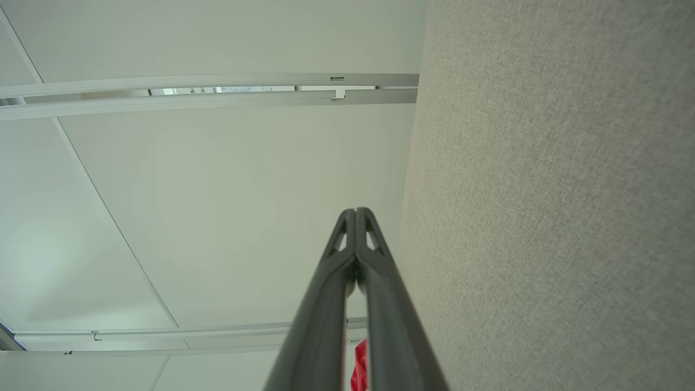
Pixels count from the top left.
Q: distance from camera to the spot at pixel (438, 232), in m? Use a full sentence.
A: The spot at pixel (438, 232) lies at roughly 0.321 m from the camera.
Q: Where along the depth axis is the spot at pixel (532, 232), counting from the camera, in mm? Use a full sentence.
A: The spot at pixel (532, 232) lies at roughly 174 mm from the camera.
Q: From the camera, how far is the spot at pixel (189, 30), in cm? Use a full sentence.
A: The spot at pixel (189, 30) is at a depth of 62.0 cm.
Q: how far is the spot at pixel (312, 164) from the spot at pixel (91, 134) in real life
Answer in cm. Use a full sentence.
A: The estimated distance from the spot at pixel (312, 164) to the spot at pixel (91, 134) is 62.0 cm.
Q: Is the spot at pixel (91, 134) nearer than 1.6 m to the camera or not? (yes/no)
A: Yes
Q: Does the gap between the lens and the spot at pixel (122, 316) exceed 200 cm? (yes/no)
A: No
